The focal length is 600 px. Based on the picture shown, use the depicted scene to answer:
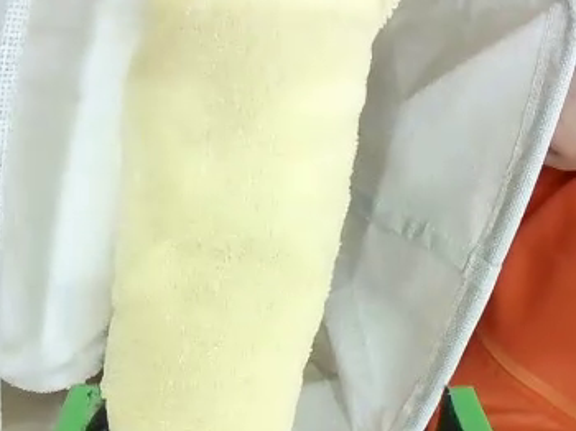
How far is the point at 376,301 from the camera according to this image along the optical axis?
1.053ft

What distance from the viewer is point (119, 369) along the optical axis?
0.204m

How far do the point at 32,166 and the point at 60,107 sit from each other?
21 millimetres

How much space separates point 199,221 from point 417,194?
14.9cm

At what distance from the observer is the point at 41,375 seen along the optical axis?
0.216m

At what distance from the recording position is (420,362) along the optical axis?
29.8cm

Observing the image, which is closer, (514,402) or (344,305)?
(344,305)

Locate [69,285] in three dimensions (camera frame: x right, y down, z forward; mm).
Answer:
(-79, 25, 207)

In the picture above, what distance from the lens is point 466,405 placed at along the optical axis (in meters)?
0.129

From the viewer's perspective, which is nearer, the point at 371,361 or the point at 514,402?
the point at 371,361

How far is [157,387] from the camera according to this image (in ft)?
0.649

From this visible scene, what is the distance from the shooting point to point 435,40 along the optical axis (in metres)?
0.279

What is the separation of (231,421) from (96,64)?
0.130 metres

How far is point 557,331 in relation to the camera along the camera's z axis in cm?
46.0

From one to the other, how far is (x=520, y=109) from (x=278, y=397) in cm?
16.1

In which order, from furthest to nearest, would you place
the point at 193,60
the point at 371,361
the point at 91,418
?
the point at 371,361, the point at 193,60, the point at 91,418

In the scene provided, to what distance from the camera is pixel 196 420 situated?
0.199 m

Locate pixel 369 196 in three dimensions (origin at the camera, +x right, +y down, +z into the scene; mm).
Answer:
(44, -10, 322)

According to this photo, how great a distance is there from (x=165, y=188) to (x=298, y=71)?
0.053 m

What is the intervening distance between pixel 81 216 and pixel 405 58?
0.183 m

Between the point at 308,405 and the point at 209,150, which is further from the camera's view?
the point at 308,405

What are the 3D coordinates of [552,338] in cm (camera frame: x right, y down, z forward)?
(22.1, 10.0, 46.1)

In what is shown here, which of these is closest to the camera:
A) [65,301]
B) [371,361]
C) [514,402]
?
[65,301]
